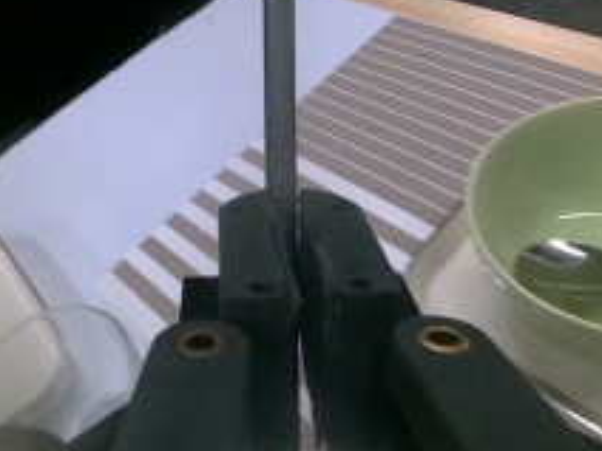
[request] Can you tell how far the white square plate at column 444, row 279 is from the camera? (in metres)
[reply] 0.320 m
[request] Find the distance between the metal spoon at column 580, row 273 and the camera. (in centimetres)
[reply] 28.9 cm
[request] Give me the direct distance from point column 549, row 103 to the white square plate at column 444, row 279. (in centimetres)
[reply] 14.4 cm
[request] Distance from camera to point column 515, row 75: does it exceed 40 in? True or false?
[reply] False
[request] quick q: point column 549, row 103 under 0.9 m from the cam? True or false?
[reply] True
